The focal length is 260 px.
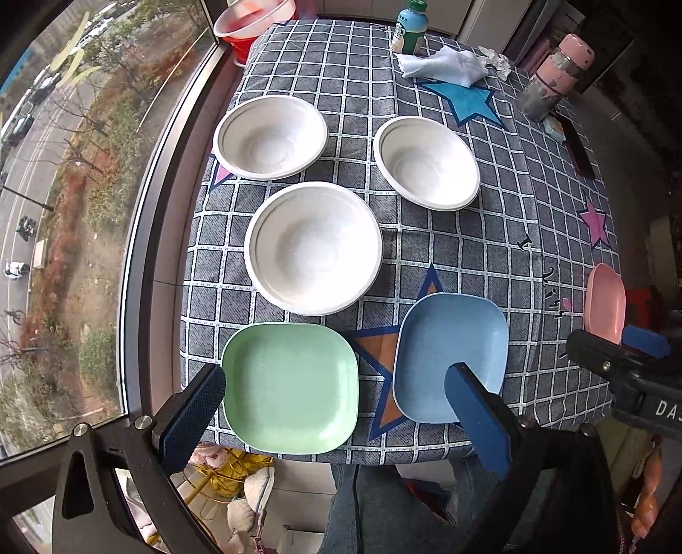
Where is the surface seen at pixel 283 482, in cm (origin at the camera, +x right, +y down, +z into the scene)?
(-20.7, 75.1, 82.4)

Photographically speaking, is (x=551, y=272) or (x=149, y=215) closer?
(x=551, y=272)

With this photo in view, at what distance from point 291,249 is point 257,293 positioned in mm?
62

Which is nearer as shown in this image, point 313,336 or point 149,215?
point 313,336

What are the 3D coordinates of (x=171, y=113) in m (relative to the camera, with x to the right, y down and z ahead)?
(-0.712, -0.770, 0.780)

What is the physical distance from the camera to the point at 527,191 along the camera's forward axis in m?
0.304

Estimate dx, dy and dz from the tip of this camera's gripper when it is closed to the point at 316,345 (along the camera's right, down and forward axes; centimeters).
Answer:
(-2.0, 2.3, 14.5)

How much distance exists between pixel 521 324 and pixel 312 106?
1.264 ft

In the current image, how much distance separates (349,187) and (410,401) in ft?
0.847

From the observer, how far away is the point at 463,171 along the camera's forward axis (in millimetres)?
272

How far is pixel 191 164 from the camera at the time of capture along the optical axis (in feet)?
3.057

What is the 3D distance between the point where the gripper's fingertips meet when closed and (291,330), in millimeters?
147

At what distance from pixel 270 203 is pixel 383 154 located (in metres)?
0.138

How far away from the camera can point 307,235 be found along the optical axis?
287 millimetres

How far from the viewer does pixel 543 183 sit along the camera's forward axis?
1.026 ft

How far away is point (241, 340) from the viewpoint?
266 mm

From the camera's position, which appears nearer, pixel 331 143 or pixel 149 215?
pixel 331 143

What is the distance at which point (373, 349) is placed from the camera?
0.280 metres

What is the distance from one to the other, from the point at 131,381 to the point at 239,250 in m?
0.806

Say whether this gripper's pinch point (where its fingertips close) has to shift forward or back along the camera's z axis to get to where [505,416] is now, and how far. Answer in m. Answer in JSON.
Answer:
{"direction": "back", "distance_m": 0.070}

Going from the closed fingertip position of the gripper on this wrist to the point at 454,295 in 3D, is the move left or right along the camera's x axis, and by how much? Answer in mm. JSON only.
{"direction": "right", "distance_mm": 129}

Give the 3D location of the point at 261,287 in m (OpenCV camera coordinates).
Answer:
(-0.070, -0.003, 0.244)

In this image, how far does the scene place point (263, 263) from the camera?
0.854 ft

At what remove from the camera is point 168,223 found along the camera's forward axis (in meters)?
0.855

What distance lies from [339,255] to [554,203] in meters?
0.382
